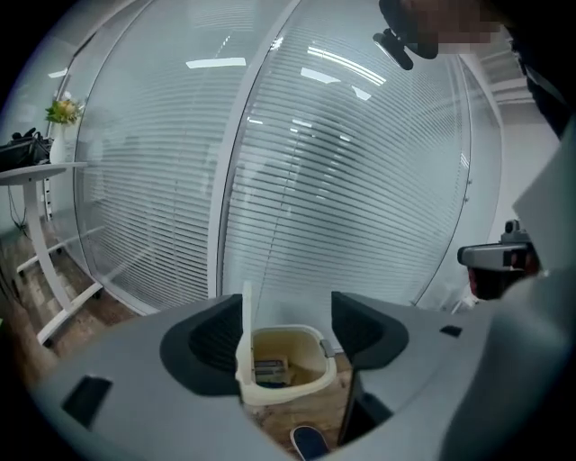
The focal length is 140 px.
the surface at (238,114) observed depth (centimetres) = 23.5
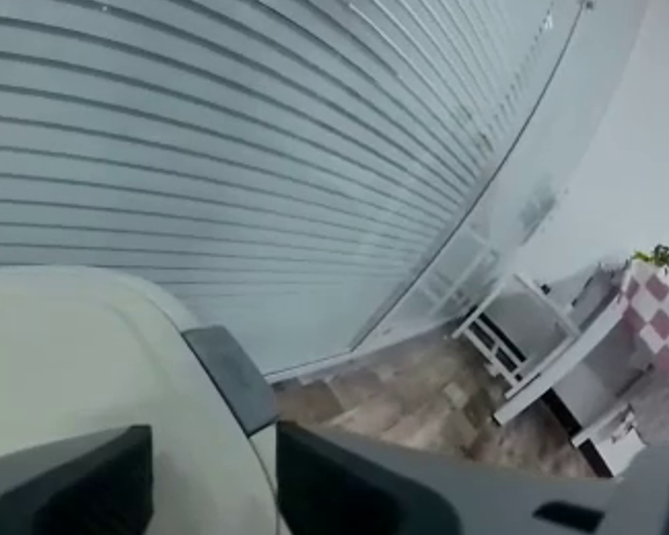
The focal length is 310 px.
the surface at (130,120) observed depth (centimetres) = 18.9
